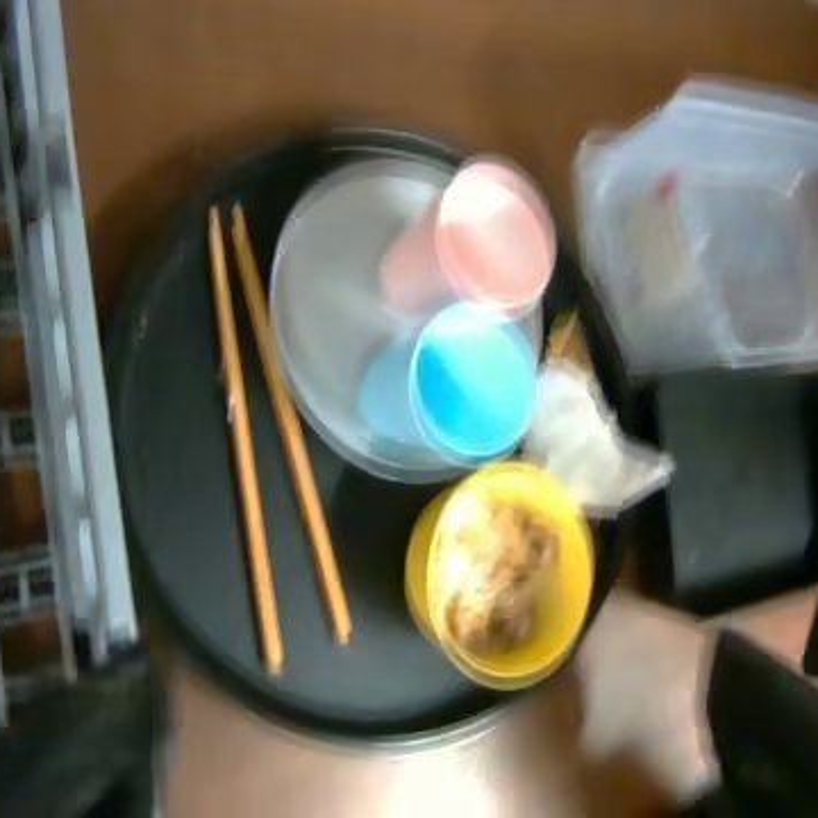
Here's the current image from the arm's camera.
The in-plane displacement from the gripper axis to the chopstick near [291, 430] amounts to 82 mm left and 116 mm down.
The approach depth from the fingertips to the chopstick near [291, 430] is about 288 mm.
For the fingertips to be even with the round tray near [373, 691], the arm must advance 233 mm.
